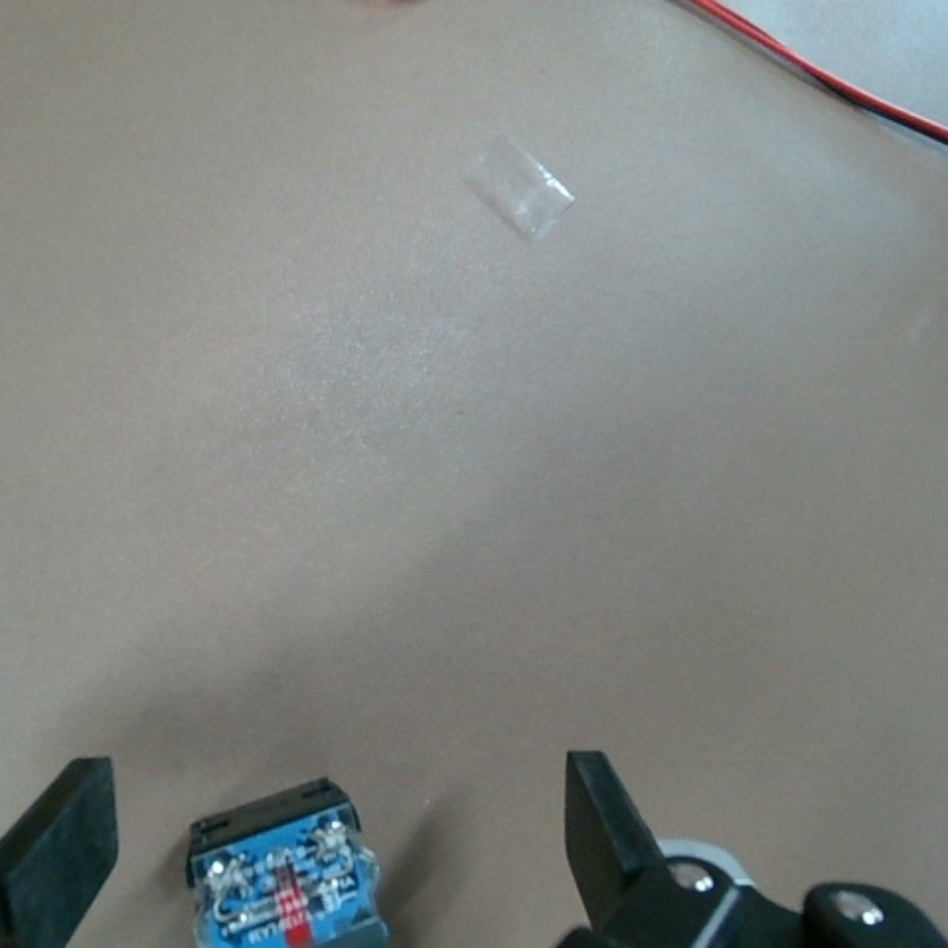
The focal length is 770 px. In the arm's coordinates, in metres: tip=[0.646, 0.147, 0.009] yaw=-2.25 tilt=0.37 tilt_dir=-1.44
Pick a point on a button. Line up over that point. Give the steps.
Button: at (285, 889)
Where the gripper would land: (329, 756)
Error right in the picture: about -0.013 m
Error up in the picture: about -0.020 m
Picture right, in the arm's axes = (cos(yaw), sin(yaw)) = (cos(-2.25), sin(-2.25)) = (-0.628, -0.778)
Picture up, in the arm's axes = (-sin(yaw), cos(yaw)) = (0.778, -0.628)
Move = error right * picture right + error up * picture up = -0.013 * (-0.628, -0.778) + (-0.020) * (0.778, -0.628) = (-0.007, 0.023) m
Target = tip + move = (0.646, 0.147) + (-0.007, 0.023) = (0.639, 0.170) m
Length of the move = sqrt((-0.007)^2 + 0.023^2) = 0.024 m
Lined up before the move (within 0.02 m)? 0.024 >= 0.02, so no
